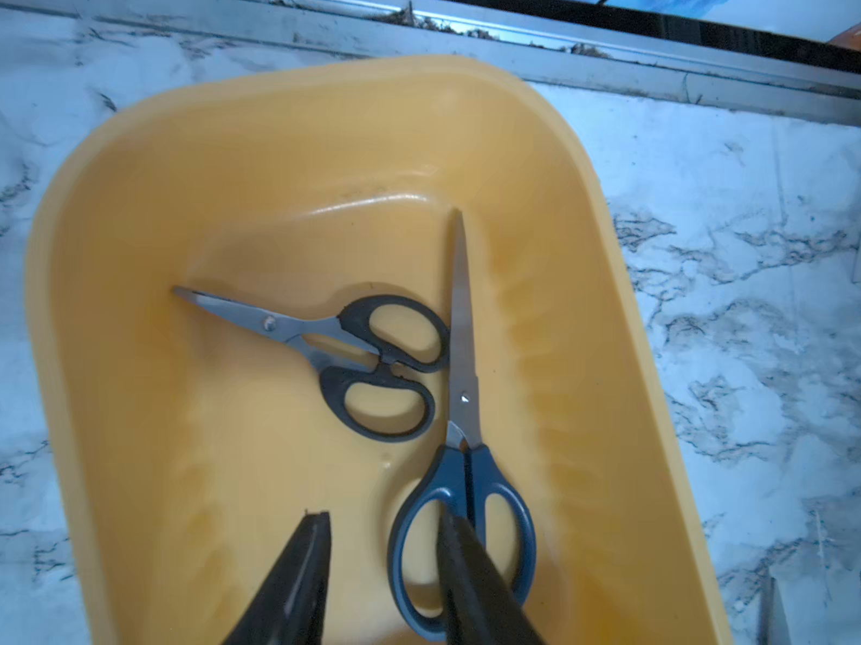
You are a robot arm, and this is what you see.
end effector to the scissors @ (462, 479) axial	0.049 metres
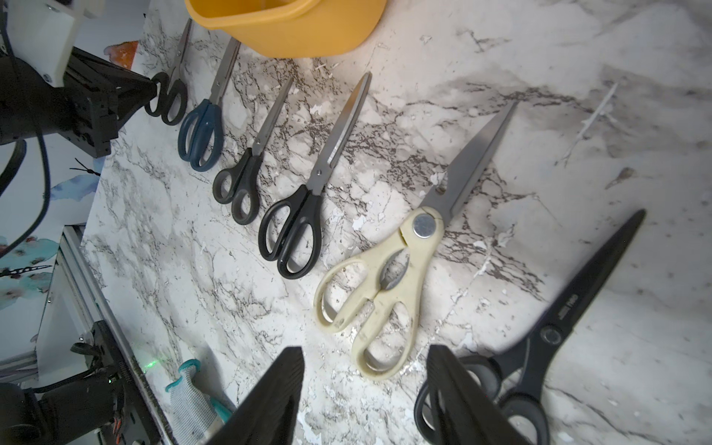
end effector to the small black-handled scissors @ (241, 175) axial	0.170 metres
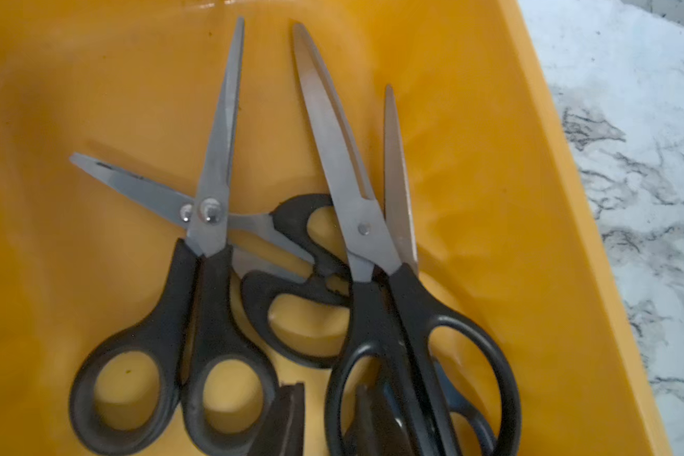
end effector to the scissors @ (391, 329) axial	0.024 metres
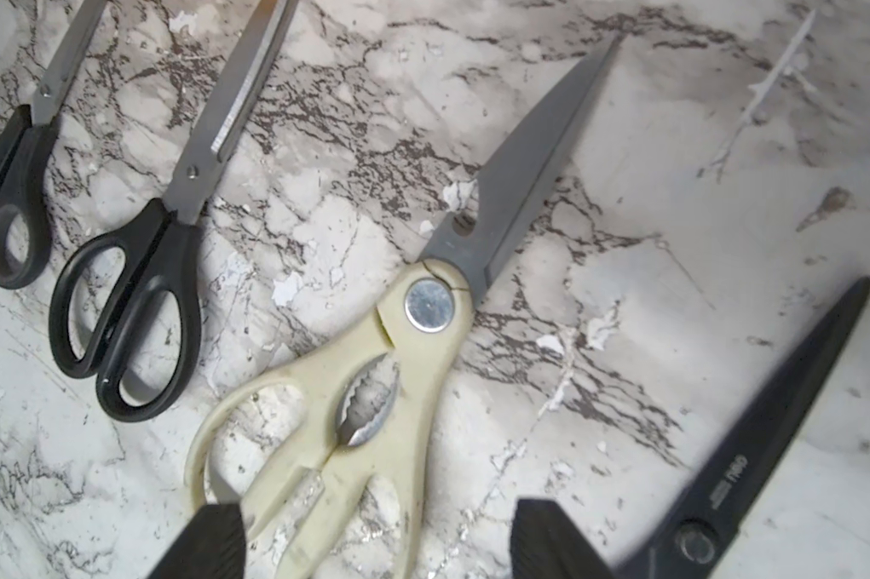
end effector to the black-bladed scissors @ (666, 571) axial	0.032 metres
